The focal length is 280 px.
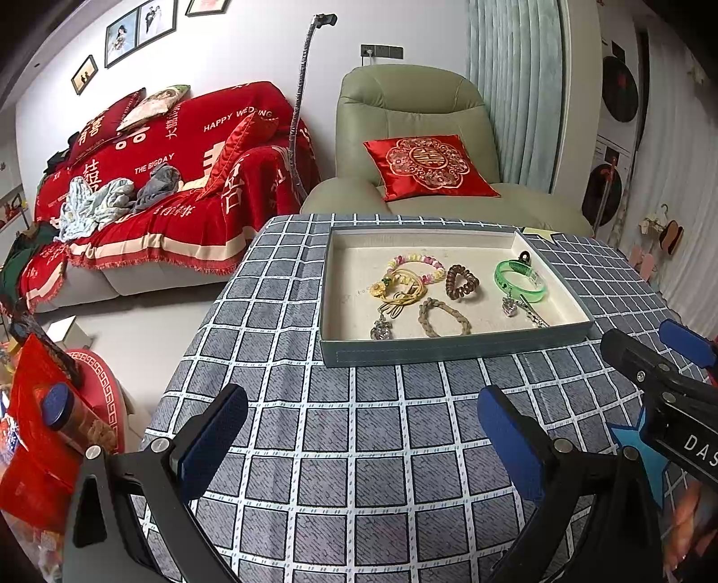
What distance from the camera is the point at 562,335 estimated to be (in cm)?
23.1

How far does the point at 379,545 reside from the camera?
0.414ft

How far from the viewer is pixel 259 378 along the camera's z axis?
22.9cm

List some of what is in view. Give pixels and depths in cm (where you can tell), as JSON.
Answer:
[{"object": "pastel bead bracelet", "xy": [418, 265]}, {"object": "grey tray", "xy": [449, 349], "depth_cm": 22.6}, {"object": "red-covered sofa", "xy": [170, 218], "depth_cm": 83.1}, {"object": "braided bracelet", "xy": [444, 317]}, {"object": "green bangle", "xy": [521, 279]}, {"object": "green armchair", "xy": [418, 135], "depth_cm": 102.7}]

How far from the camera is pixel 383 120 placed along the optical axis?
102.0 centimetres

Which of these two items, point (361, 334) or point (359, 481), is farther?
point (361, 334)

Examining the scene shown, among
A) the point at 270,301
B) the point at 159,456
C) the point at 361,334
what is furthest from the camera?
the point at 270,301

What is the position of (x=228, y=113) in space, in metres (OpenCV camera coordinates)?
(-0.708, -1.021, 1.072)

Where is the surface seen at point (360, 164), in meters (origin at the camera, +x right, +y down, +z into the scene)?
(-0.009, -0.600, 1.057)

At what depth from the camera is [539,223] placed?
0.711 metres

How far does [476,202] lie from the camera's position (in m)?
0.793

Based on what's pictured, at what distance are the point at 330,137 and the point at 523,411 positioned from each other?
5.541 feet

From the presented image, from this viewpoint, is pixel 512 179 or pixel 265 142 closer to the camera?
pixel 265 142

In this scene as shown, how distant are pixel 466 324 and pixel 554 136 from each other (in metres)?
1.214

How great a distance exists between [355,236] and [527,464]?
0.357 m

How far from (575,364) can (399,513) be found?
0.228 metres

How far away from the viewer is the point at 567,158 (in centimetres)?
88.5

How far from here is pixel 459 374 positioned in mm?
229
